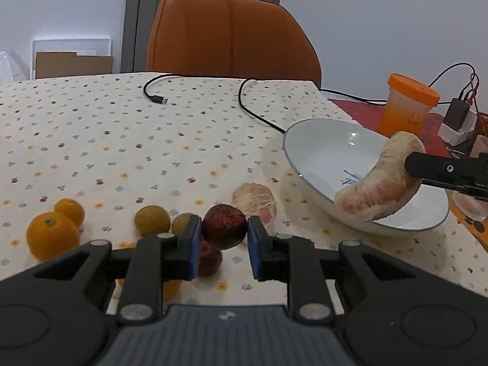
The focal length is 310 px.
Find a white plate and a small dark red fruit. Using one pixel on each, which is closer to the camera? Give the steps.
White plate: at (330, 153), depth ≈ 35.7 cm
Small dark red fruit: at (223, 223), depth ≈ 14.1 cm
Comparison: 14.1 < 35.7
Answer: small dark red fruit
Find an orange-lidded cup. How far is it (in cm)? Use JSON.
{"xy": [412, 99], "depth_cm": 42.2}
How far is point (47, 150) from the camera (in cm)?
27.9
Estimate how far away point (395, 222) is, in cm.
26.5
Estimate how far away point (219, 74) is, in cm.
67.7
